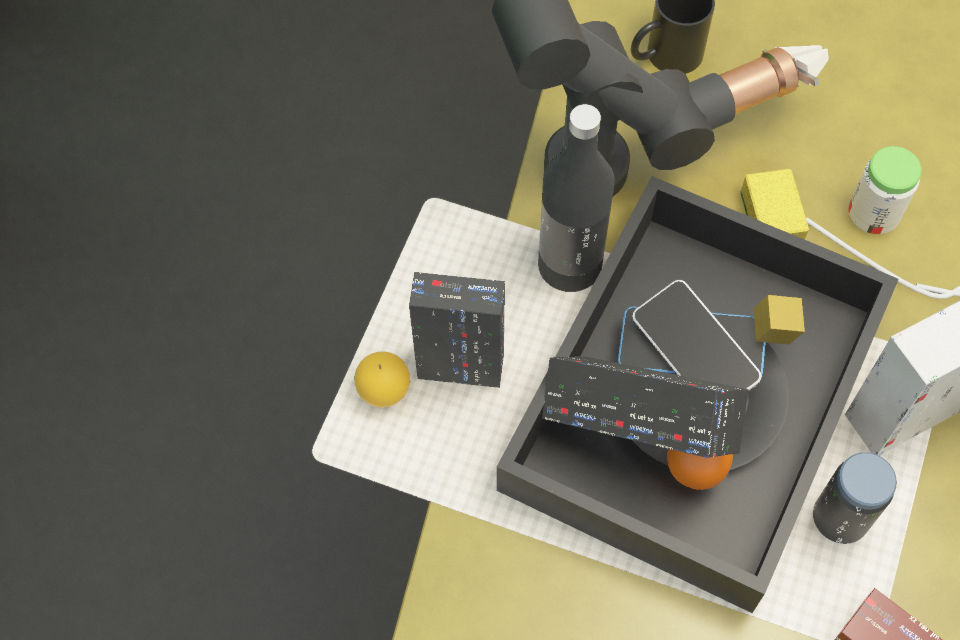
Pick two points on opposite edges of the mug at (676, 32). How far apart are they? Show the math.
Physical span ≈ 8.1 cm
Edges: (644, 26), (706, 39)
Apparent span = √((706 − 644)² + (39 − 26)²) = 63 px
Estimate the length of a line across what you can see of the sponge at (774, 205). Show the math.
Physical span ≈ 6.4 cm
Edges: (746, 214), (799, 199)
Apparent span = √((799 − 746)² + (214 − 199)²) = 55 px
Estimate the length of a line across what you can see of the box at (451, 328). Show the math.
Physical span ≈ 9.7 cm
Edges: (411, 325), (503, 334)
Apparent span = √((503 − 411)² + (334 − 325)²) = 92 px
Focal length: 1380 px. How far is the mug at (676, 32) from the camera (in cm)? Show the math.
Depth = focal length × physical span ÷ apparent span = 1380 × 8.1 ÷ 63 = 177.4 cm
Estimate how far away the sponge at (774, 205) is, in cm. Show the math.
Depth = focal length × physical span ÷ apparent span = 1380 × 6.4 ÷ 55 = 160.6 cm
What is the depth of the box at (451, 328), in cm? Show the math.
Depth = focal length × physical span ÷ apparent span = 1380 × 9.7 ÷ 92 = 145.5 cm
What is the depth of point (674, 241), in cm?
164.4
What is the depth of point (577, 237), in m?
1.50
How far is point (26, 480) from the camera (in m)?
2.36
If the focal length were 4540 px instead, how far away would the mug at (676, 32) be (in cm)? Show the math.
Depth = focal length × physical span ÷ apparent span = 4540 × 8.1 ÷ 63 = 583.7 cm
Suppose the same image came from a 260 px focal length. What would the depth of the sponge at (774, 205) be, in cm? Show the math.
Depth = focal length × physical span ÷ apparent span = 260 × 6.4 ÷ 55 = 30.3 cm
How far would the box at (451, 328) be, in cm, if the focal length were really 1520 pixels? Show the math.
Depth = focal length × physical span ÷ apparent span = 1520 × 9.7 ÷ 92 = 160.3 cm
